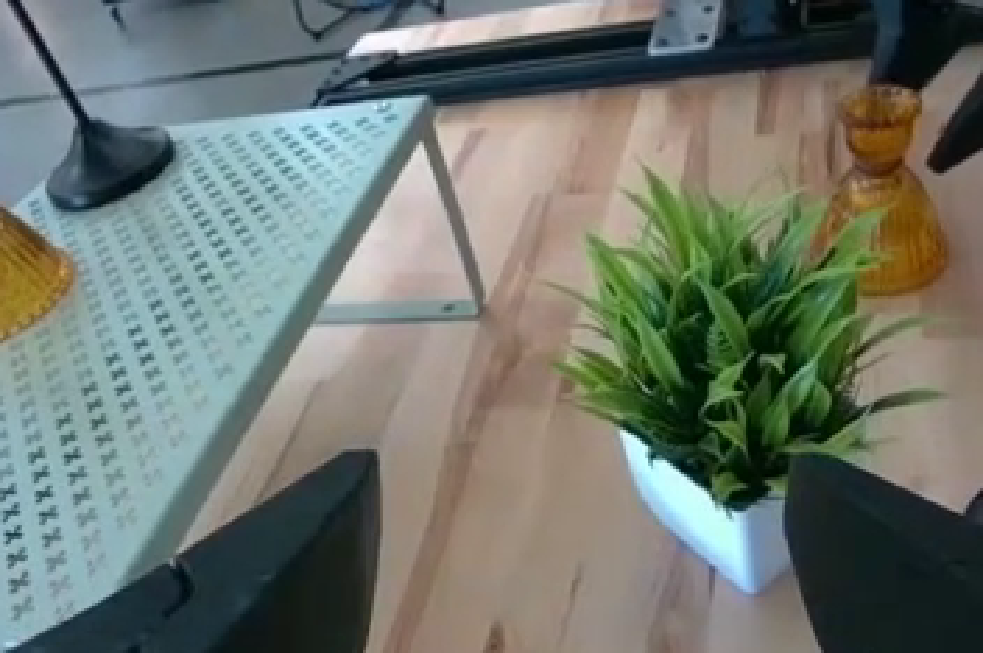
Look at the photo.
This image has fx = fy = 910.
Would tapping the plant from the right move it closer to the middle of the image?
yes
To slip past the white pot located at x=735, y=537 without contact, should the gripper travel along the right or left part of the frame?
left
